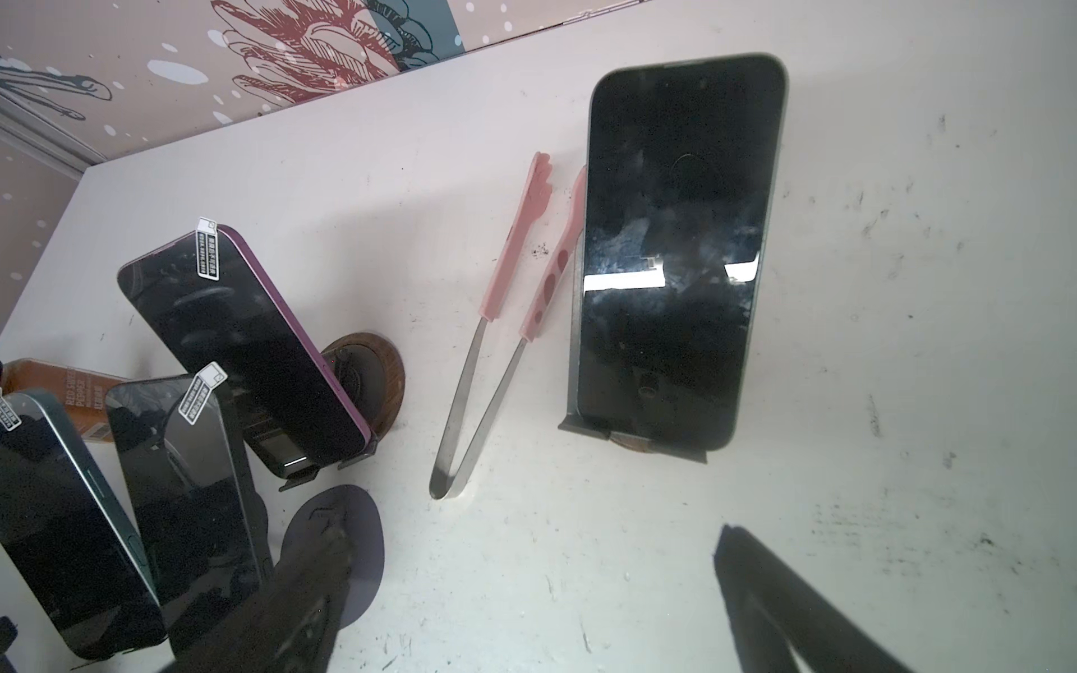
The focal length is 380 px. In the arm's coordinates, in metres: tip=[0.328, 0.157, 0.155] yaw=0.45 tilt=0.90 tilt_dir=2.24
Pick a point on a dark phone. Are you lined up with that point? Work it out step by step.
Dark phone: pixel (199, 508)
Where the gripper would land if lowered straight down: (598, 522)
Error right in the picture ≈ -0.175 m
Error up in the picture ≈ 0.009 m
Picture right, in the arm's axes = (cos(yaw), sin(yaw)) = (cos(0.45), sin(0.45)) = (0.900, 0.435)
Picture up, in the arm's axes = (-sin(yaw), cos(yaw)) = (-0.435, 0.900)
Move = error right × picture right + error up × picture up = -0.175 × (0.900, 0.435) + 0.009 × (-0.435, 0.900) = (-0.161, -0.068) m
Goal = tip + move = (0.328, 0.157) + (-0.161, -0.068) = (0.167, 0.089) m
Length of the move = √((-0.161)² + (-0.068)²) = 0.175 m
Lined up (within 0.02 m)? 0.175 ≥ 0.02, so no
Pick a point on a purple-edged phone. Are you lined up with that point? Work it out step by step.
Purple-edged phone: pixel (226, 321)
Where the gripper would land if lowered straight down: (598, 522)
Error right in the picture ≈ -0.186 m
Error up in the picture ≈ 0.099 m
Picture right, in the arm's axes = (cos(yaw), sin(yaw)) = (cos(0.45), sin(0.45)) = (0.900, 0.435)
Picture up, in the arm's axes = (-sin(yaw), cos(yaw)) = (-0.435, 0.900)
Move = error right × picture right + error up × picture up = -0.186 × (0.900, 0.435) + 0.099 × (-0.435, 0.900) = (-0.210, 0.008) m
Goal = tip + move = (0.328, 0.157) + (-0.210, 0.008) = (0.118, 0.165) m
Length of the move = √((-0.210)² + 0.008²) = 0.210 m
Lined up (within 0.02 m)? 0.210 ≥ 0.02, so no
